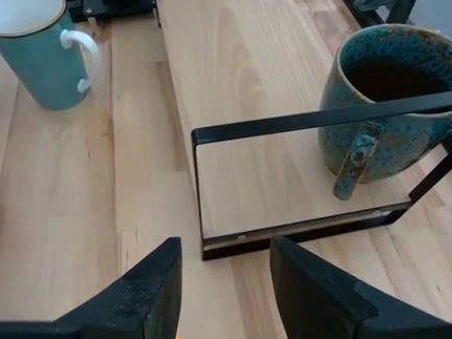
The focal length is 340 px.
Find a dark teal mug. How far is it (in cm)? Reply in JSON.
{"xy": [28, 26], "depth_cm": 37.0}
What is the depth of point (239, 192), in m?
0.328
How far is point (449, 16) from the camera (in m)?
1.878
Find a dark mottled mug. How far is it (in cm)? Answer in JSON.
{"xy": [371, 148], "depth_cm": 22.4}
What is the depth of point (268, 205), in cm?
31.8
